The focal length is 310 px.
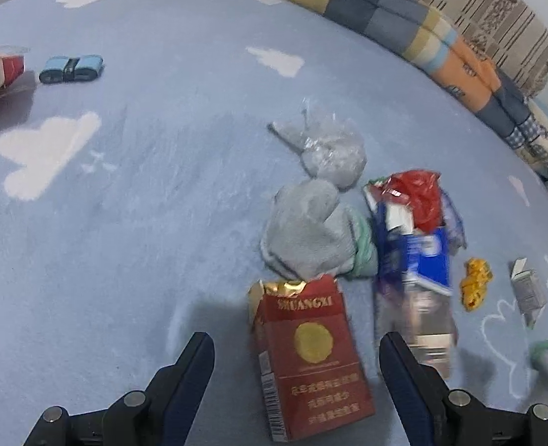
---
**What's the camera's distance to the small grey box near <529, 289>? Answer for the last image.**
~26.7 cm

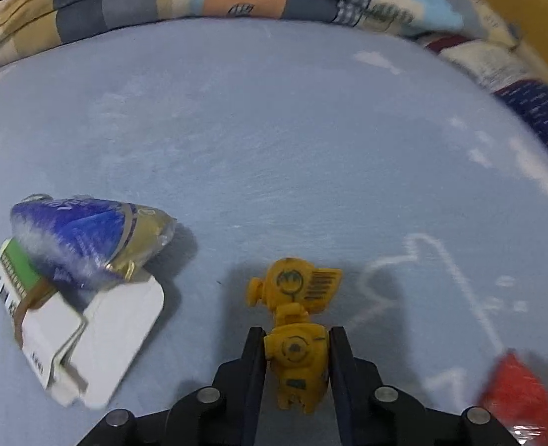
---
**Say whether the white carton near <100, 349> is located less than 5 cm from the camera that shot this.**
No

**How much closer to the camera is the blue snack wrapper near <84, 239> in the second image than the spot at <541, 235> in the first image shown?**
34.2 cm

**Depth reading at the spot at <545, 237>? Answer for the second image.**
~21.5 cm

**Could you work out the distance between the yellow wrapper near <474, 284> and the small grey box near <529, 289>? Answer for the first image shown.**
~12.1 cm

